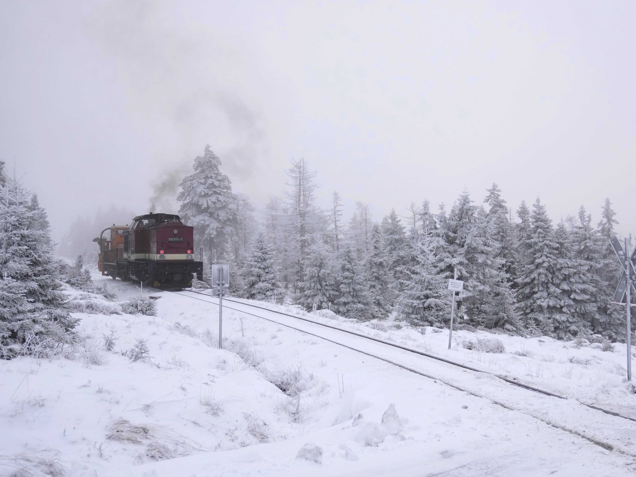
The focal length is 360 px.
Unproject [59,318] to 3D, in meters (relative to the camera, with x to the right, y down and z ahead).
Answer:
(-5.10, 1.57, 7.02)

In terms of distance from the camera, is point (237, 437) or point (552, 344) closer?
point (237, 437)

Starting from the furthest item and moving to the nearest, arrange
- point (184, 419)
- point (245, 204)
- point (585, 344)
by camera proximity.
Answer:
point (245, 204) → point (585, 344) → point (184, 419)

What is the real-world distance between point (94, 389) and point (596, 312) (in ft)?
113

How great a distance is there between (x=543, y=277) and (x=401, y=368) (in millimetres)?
23274

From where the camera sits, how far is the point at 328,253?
26.6 meters

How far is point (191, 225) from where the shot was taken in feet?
118

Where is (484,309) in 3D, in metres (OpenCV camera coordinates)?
(11.19, 4.77, 24.23)

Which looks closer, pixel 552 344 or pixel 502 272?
pixel 552 344

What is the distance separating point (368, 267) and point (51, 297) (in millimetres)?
26840

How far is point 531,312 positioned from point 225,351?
25.9 m

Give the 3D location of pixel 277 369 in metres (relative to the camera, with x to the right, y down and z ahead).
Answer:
(-1.12, 3.59, 9.83)

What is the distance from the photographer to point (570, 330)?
2572 cm

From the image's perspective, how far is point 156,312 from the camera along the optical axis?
15.5 metres

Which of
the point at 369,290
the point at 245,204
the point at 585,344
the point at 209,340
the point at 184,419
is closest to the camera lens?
the point at 184,419

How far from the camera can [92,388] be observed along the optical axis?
5.21 meters

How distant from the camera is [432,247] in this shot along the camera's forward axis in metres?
21.7

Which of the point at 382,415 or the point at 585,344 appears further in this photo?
the point at 585,344

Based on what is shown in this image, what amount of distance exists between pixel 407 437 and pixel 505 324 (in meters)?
22.3

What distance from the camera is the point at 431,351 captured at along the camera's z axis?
34.2 feet

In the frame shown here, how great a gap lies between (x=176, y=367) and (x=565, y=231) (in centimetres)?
3093

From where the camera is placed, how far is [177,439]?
475 cm

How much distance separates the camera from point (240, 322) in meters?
15.0
